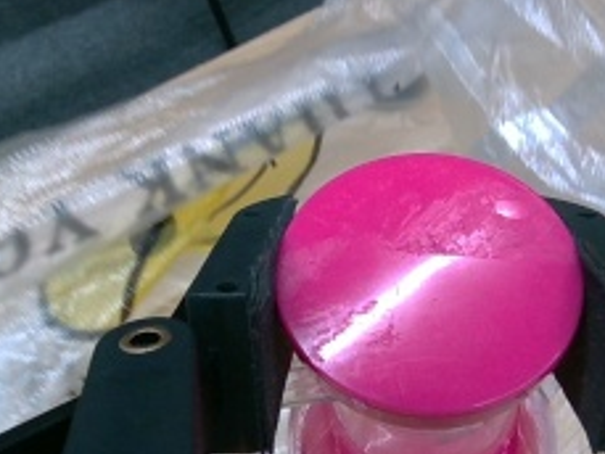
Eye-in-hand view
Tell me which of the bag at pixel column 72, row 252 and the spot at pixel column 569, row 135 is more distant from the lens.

The bag at pixel column 72, row 252 is more distant.

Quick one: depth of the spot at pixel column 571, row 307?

Estimated at 8.0 cm.

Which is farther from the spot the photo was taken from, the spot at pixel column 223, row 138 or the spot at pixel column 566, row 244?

The spot at pixel column 223, row 138.

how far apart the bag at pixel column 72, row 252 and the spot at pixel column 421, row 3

Just about 13.7 cm.

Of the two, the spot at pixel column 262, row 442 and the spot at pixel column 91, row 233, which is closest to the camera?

Going with the spot at pixel column 262, row 442.

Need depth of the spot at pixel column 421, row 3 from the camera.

Somewhere near 18.8 cm.

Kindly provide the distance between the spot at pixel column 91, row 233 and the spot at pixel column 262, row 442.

Looks like 12.0 cm.

